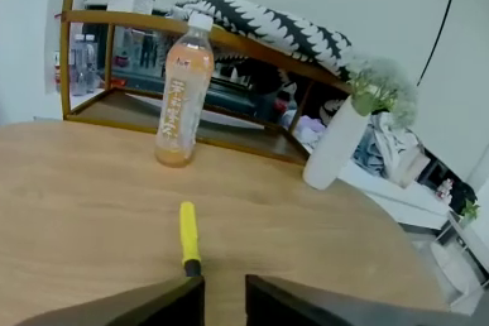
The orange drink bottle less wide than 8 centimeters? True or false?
true
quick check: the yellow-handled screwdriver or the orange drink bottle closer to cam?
yellow-handled screwdriver
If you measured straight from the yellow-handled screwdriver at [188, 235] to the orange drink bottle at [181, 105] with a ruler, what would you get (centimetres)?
16.7
